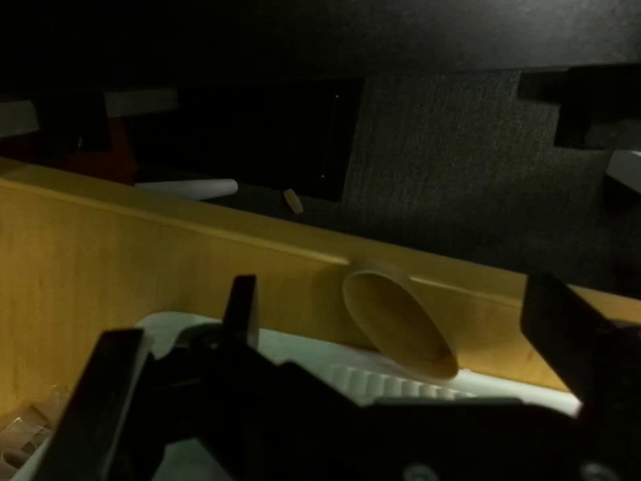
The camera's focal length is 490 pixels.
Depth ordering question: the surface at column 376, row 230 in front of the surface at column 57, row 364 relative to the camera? No.
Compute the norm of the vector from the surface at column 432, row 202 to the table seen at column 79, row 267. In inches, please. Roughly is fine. Approximately 32 in.
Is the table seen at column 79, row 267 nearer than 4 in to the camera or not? No.
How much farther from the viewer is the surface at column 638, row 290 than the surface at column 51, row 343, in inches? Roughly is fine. Approximately 27 in.
